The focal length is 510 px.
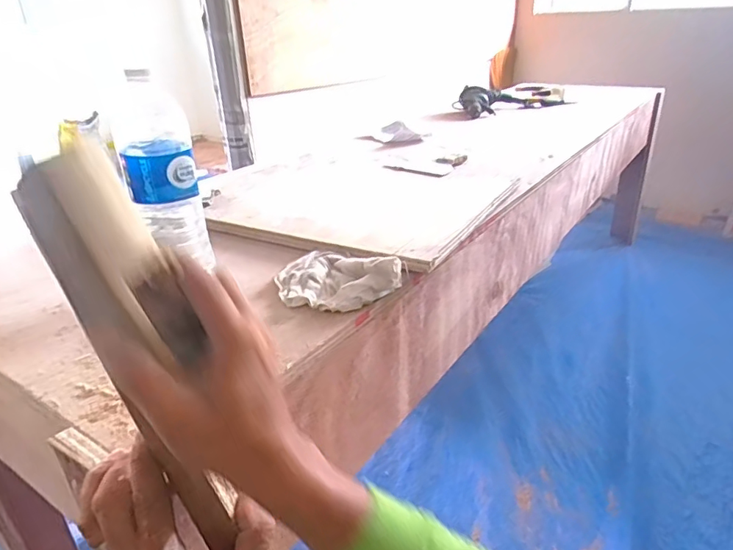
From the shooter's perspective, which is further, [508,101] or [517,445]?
[508,101]

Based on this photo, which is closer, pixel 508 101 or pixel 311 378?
pixel 311 378

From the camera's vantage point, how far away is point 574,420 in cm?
134.2

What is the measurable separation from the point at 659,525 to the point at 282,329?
97.4cm

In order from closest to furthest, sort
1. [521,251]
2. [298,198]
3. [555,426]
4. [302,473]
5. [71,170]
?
[71,170], [302,473], [298,198], [521,251], [555,426]

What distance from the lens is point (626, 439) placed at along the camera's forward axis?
126.3 centimetres

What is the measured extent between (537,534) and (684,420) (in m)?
0.542

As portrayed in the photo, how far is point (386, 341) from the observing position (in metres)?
0.625

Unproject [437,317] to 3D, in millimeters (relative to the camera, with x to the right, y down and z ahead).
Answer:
(103, 62, 732)

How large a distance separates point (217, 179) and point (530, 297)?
129.9 cm

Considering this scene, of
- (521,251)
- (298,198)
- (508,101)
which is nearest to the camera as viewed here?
(298,198)

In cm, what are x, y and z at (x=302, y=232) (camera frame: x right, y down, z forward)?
(-9.2, -6.1, 73.9)

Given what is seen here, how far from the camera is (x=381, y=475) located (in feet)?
3.999

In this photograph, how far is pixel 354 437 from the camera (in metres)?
0.610

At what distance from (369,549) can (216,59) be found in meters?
1.429

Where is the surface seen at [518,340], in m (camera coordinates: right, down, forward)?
(0.515, 0.223, 1.683)

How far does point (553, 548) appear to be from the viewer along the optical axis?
3.393ft

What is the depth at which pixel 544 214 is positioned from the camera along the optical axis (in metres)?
1.069

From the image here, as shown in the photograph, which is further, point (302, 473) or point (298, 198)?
point (298, 198)

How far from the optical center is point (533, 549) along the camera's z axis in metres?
1.022

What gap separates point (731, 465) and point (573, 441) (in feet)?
1.147

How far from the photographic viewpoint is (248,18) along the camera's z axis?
145.3cm

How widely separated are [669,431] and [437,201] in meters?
0.956
